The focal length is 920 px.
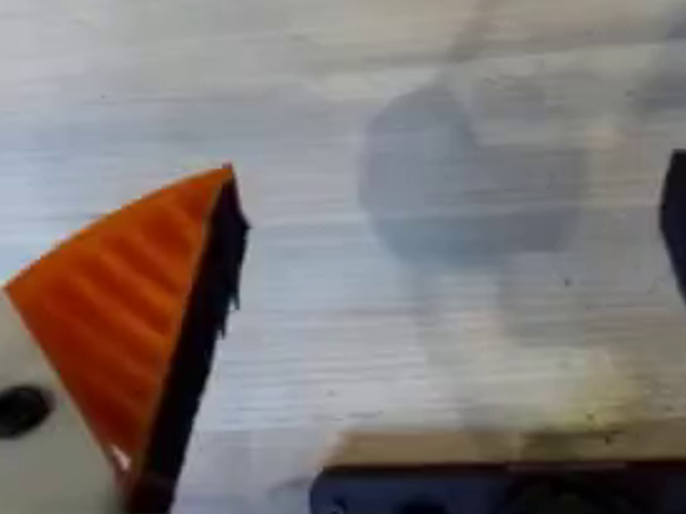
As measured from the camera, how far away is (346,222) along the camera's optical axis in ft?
1.139

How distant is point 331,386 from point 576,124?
13.8cm

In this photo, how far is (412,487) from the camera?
14.02 inches

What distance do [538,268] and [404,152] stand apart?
6.5cm

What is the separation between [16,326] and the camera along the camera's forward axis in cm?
14.3

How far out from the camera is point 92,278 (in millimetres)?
155

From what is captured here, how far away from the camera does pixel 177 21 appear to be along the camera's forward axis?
34.3 cm

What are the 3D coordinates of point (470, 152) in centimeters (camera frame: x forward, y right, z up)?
(33.0, 4.6, 3.8)

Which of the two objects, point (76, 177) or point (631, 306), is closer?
point (631, 306)

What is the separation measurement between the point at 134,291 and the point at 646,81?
8.67 inches

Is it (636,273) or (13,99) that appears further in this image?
(13,99)

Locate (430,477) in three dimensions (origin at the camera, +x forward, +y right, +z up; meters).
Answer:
(0.356, 0.034, -0.083)

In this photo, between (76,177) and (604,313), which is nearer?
(604,313)

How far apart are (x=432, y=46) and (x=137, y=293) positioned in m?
0.201

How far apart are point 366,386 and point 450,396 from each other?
0.106 feet

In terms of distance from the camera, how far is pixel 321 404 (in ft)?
1.205

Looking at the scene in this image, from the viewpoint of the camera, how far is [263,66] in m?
0.340

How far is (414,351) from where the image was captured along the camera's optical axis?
35.3cm

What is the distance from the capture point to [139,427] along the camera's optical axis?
0.131 m

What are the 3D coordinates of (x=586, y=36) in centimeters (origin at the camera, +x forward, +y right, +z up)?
(31.1, 8.5, 7.7)

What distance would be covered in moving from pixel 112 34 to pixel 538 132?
0.163 m
